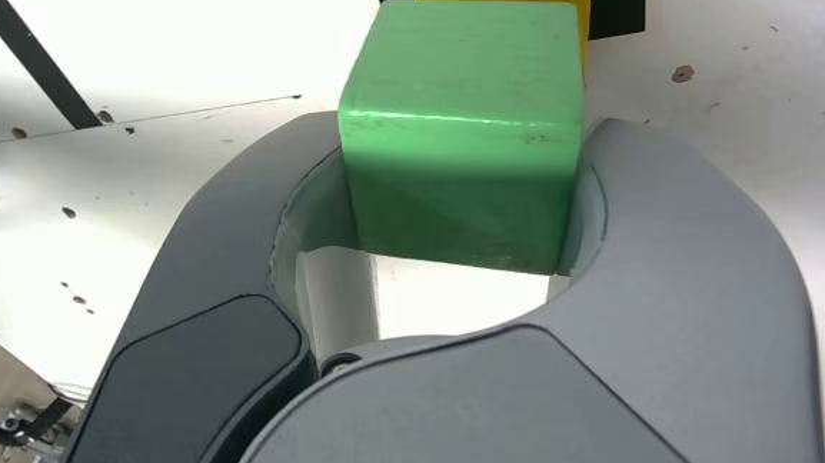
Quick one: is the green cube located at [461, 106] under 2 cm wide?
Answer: No.
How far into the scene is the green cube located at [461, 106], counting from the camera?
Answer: Roughly 9.2 cm.
